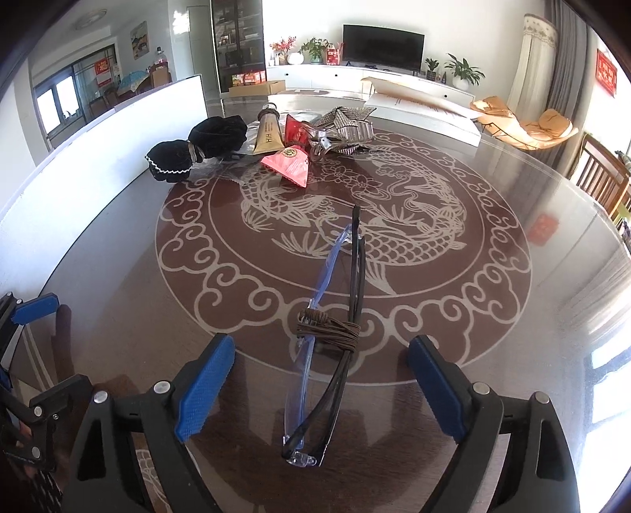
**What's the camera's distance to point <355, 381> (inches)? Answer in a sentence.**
In camera coordinates, point <355, 381> has a depth of 4.3in.

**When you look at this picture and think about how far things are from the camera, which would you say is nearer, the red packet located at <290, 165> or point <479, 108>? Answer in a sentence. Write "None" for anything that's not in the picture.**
Between the red packet located at <290, 165> and point <479, 108>, the lens is nearest to the red packet located at <290, 165>.

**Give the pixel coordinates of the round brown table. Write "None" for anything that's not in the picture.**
<493, 355>

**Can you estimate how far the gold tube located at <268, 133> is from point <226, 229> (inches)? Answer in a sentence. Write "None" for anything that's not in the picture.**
Between point <226, 229> and the gold tube located at <268, 133>, the distance is 5.6in.

